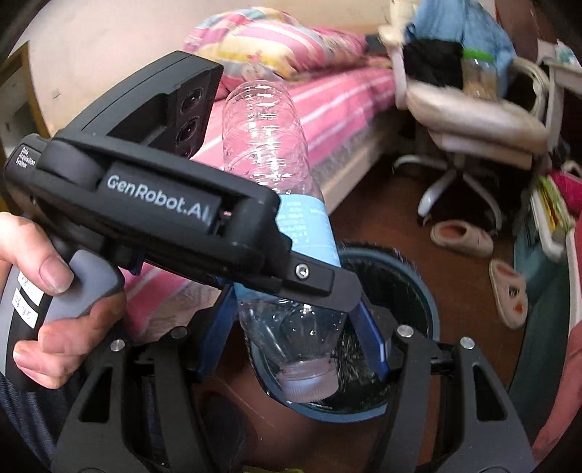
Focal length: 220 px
distance camera the spot at (317, 317)
A rough figure will do. -> 96 mm.
Compute the depth of the spot at (407, 103) in camera coordinates. A rough figure will do. -> 532 mm.
Depth of the spot at (281, 362) from the viewer? A rough figure will do. -> 95 mm.
So which is further, the spot at (336, 44) or the spot at (437, 371)? -> The spot at (336, 44).
